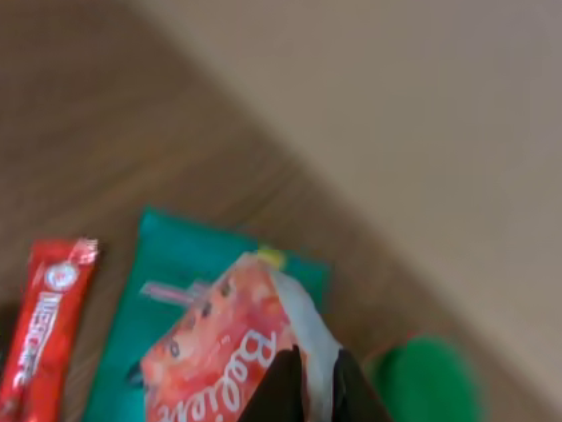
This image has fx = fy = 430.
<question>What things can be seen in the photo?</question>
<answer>Red sachet, teal packet, pinkish-red packet, rounded green object, brown surface, black gripper tips</answer>
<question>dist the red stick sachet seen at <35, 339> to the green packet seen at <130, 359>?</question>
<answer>~4.8 cm</answer>
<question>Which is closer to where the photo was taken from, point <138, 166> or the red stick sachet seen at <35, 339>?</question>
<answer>the red stick sachet seen at <35, 339></answer>
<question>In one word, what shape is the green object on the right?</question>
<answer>Round</answer>
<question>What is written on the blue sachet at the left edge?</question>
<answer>The sachet at the left edge is red, not blue, and its white lettering is too blurry to read with confidence.</answer>
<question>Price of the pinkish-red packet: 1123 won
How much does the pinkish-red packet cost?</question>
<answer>The pinkish-red packet costs 1123 won.</answer>
